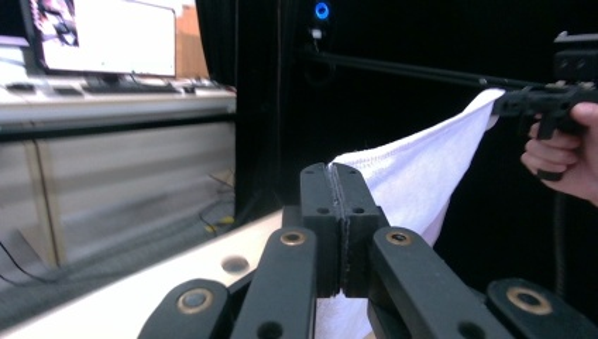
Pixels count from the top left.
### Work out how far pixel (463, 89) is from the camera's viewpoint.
1.05 m.

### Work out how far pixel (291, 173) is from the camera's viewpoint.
1.61 m.

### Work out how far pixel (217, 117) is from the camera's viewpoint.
1.34 m.

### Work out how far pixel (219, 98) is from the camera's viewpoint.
1.69 m.

